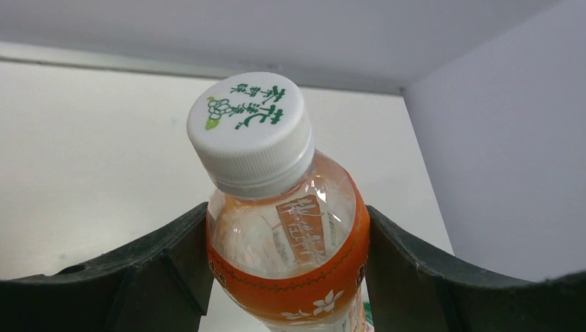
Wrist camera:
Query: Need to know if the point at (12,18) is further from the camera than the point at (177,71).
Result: no
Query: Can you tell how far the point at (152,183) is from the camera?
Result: ~44.2 centimeters
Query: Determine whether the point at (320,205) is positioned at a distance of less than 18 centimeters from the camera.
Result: yes
